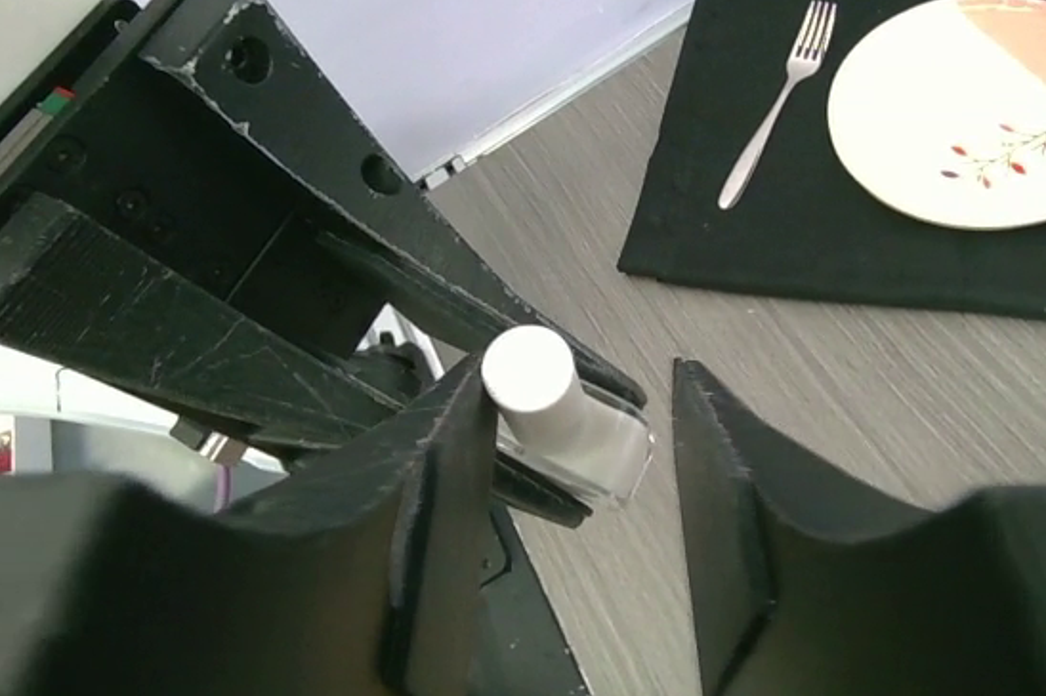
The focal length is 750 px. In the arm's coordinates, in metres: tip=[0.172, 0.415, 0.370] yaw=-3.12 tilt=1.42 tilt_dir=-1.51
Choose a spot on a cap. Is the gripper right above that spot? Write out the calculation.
Cap: at (529, 370)
Going straight down, the gripper lands at: (584, 377)
Error right in the picture ≈ -0.002 m
Error up in the picture ≈ -0.009 m
Picture right, in the arm's axes = (cos(yaw), sin(yaw)) = (cos(-3.12), sin(-3.12)) = (-1.000, -0.022)
Picture up, in the arm's axes = (-sin(yaw), cos(yaw)) = (0.022, -1.000)
Move = error right × picture right + error up × picture up = -0.002 × (-1.000, -0.022) + (-0.009) × (0.022, -1.000) = (0.002, 0.009) m
Goal = tip + move = (0.172, 0.415) + (0.002, 0.009) = (0.174, 0.424) m
Distance to move = √(0.002² + 0.009²) = 0.009 m
Lined up (within 0.02 m)? 0.009 < 0.02, so yes
